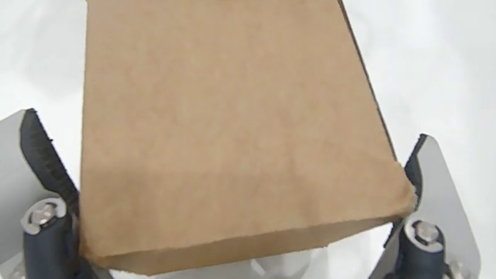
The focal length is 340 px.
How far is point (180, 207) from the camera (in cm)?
8.1
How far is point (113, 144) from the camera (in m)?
0.09
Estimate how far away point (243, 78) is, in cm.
9.9
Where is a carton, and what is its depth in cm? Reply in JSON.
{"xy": [225, 117], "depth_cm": 9.3}
